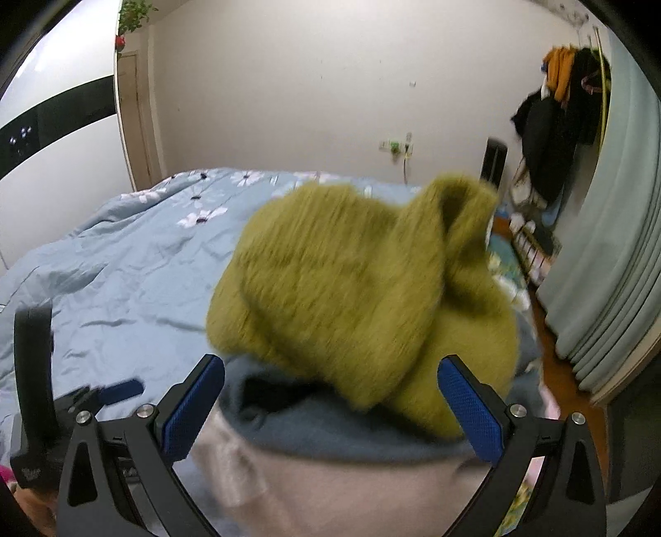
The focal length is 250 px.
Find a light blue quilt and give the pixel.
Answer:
(124, 281)

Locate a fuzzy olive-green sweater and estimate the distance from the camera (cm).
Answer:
[364, 297], 12.3 cm

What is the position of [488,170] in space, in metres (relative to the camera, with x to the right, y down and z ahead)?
(0.990, -0.711, 1.256)

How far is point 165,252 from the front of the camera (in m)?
0.473

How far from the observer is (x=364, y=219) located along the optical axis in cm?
12.7

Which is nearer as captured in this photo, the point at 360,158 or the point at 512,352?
the point at 512,352

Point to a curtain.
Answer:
[620, 268]

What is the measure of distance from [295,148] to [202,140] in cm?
106.6

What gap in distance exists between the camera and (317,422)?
0.468 ft

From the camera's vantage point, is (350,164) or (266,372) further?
(350,164)

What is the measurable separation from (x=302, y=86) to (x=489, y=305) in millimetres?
2041

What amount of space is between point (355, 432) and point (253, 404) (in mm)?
66

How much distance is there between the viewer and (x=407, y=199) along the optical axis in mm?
729

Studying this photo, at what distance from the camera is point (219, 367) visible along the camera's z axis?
99mm

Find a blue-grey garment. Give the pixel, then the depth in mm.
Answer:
(331, 426), 140 mm

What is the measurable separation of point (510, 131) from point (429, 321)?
6.261 feet

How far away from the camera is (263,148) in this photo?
1.909 m

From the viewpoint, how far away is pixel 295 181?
2.733ft

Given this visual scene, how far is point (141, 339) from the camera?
29.5 centimetres

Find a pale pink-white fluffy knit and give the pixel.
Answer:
[322, 492]

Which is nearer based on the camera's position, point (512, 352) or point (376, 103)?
point (512, 352)

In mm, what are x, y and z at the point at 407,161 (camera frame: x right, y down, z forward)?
(560, -886, 1631)
